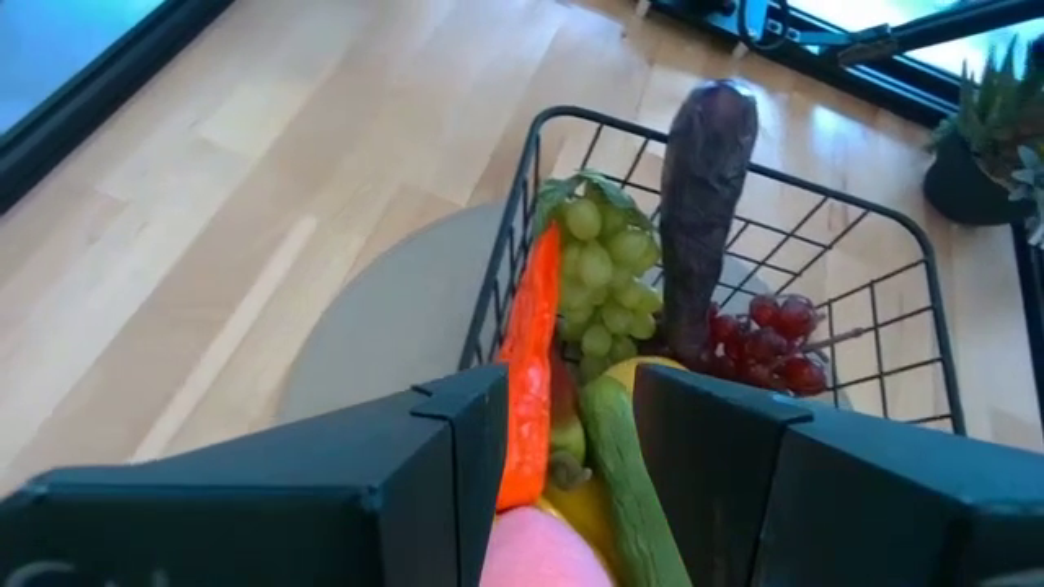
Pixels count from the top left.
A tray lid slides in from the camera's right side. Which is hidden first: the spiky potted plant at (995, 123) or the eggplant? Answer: the spiky potted plant
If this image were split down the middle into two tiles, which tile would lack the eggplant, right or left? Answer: left
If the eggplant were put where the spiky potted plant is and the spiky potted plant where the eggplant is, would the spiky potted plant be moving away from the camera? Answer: no
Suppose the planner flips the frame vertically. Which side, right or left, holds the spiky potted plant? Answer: right
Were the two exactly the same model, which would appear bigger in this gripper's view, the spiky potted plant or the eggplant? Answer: the eggplant
